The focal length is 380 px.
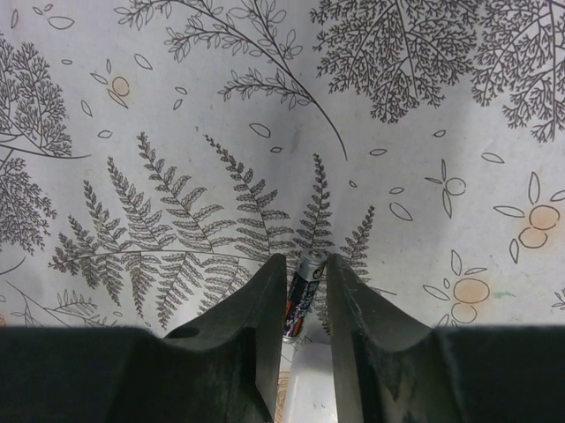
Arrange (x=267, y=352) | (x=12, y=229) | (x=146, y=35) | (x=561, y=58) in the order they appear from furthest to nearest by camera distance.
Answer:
(x=12, y=229) → (x=146, y=35) → (x=561, y=58) → (x=267, y=352)

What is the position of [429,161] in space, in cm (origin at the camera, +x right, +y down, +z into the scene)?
(5.1, -1.7, 12.9)

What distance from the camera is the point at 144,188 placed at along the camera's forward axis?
16.4cm

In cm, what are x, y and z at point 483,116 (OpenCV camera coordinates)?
(6.6, -3.1, 12.0)

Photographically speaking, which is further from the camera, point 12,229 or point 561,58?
point 12,229

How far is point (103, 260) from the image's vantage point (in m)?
0.183

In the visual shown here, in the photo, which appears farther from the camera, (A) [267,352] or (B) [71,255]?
(B) [71,255]

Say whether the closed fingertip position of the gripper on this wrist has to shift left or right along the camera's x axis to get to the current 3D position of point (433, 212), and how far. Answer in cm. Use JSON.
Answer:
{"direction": "right", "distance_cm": 4.5}

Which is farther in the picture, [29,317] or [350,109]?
[29,317]

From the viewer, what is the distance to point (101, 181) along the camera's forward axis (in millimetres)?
169

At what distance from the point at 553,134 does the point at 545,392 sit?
0.117m

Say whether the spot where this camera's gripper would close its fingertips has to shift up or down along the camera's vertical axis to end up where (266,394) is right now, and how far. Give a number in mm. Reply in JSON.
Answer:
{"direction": "down", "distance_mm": 22}

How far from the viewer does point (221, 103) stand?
0.144m

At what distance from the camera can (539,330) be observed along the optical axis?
3.2cm

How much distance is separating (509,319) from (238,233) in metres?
0.111

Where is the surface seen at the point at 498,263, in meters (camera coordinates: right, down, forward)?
(0.079, 0.019, 0.133)

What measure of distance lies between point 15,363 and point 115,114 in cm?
14.1

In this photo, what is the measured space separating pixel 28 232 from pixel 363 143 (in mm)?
164

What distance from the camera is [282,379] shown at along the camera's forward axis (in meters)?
0.177

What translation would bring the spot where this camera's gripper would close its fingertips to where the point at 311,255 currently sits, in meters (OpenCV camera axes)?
(0.002, -0.002, 0.004)

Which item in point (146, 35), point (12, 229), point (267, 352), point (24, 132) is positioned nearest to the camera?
point (267, 352)

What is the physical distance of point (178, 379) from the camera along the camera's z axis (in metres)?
0.041

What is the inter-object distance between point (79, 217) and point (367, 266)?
0.131 metres

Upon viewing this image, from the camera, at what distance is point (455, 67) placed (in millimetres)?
118

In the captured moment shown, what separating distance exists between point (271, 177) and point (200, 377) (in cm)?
10.6

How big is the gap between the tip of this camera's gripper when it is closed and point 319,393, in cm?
5.3

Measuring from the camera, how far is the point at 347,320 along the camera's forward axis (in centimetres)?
8.4
